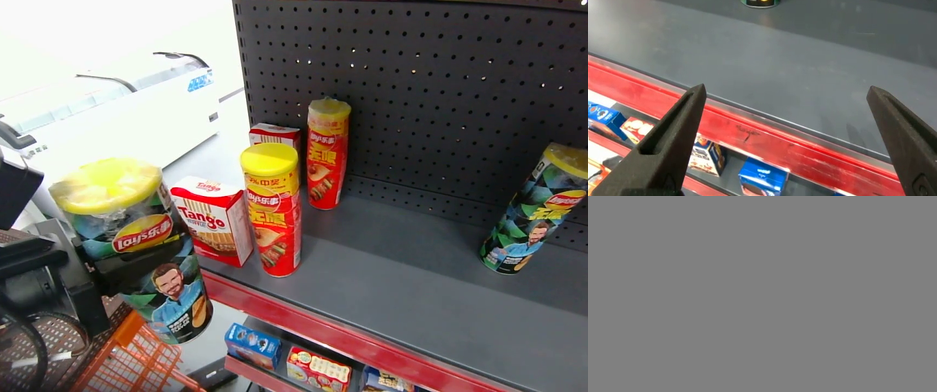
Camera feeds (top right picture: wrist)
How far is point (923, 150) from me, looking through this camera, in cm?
7.6cm
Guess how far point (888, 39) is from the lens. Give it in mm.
262mm
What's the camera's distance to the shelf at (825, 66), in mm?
228mm
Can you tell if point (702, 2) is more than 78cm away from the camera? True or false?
false
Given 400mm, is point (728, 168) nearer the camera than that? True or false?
false
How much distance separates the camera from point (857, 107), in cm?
19.2cm
